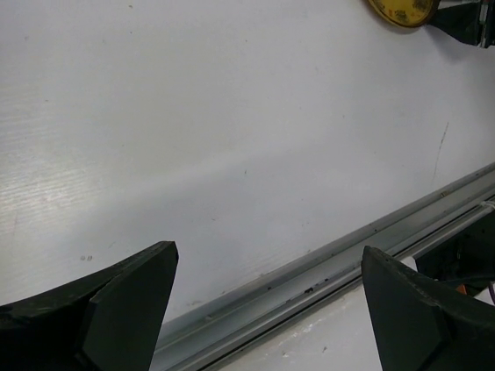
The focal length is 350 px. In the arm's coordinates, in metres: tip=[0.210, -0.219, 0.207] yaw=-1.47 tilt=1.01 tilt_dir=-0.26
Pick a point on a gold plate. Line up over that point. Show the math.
Gold plate: pixel (406, 13)
Going straight down, the gripper lands at: (171, 235)
Offset right in the image ≈ 0.292 m
Offset up in the image ≈ 0.291 m
Image right, in the arm's axes = (cos(yaw), sin(yaw)) = (cos(-1.47), sin(-1.47)) = (0.101, -0.995)
Image up, in the arm's axes = (-sin(yaw), cos(yaw)) = (0.995, 0.101)
Move = offset right × image right + offset up × image up = 0.292 × (0.101, -0.995) + 0.291 × (0.995, 0.101) = (0.319, -0.261) m
Goal = tip + move = (0.210, -0.219) + (0.319, -0.261) = (0.529, -0.480) m
Length of the move = √(0.319² + (-0.261)²) = 0.412 m
Lined up before moving (within 0.02 m)? 0.412 ≥ 0.02, so no
